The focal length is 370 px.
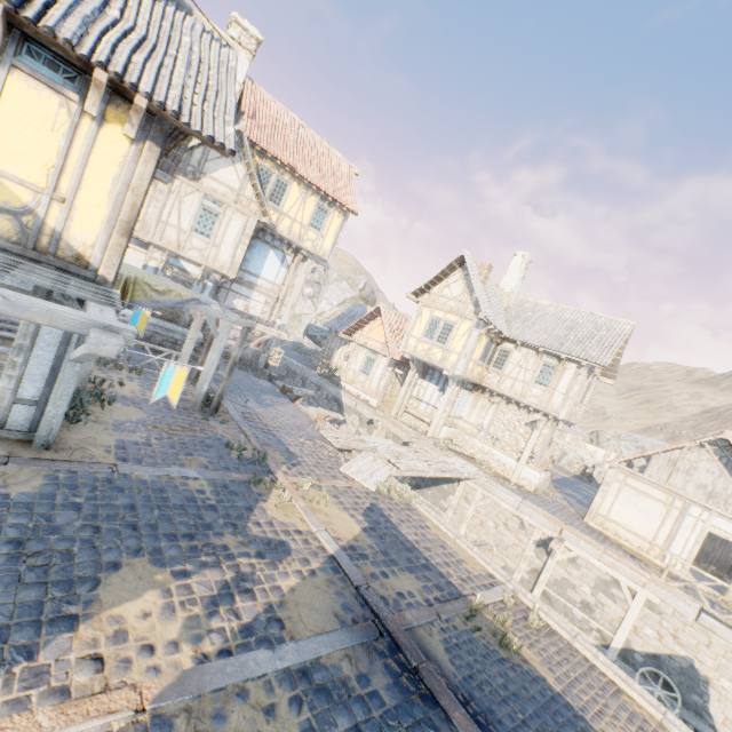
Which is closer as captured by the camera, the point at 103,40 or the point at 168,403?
the point at 103,40

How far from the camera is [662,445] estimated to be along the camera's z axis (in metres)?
36.0

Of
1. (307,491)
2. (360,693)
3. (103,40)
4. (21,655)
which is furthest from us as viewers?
(307,491)

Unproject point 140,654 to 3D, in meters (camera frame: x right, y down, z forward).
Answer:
(-2.30, 2.95, 3.73)

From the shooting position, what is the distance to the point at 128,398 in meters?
9.52

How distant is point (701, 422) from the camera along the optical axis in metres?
72.1

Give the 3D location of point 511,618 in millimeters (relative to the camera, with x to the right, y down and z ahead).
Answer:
(2847, 4923, 7145)

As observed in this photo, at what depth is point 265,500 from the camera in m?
7.53

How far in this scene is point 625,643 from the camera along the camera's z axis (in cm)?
1282

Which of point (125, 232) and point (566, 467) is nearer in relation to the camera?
point (125, 232)

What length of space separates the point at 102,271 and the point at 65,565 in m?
4.41

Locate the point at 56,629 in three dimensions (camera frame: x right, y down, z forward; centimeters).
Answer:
(-308, 262, 364)

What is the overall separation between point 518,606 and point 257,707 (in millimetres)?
6030

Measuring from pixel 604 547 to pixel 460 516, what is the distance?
5.68 metres

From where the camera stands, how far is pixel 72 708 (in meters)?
3.11

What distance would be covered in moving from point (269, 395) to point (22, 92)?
11.8m

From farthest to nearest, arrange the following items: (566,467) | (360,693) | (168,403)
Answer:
(566,467) → (168,403) → (360,693)

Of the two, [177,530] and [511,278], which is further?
[511,278]

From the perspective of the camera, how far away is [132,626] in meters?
3.98

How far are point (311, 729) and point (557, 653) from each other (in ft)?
17.1

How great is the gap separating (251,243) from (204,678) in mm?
17901

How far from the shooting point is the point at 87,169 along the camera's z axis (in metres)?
5.66

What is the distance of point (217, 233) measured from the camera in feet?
54.1
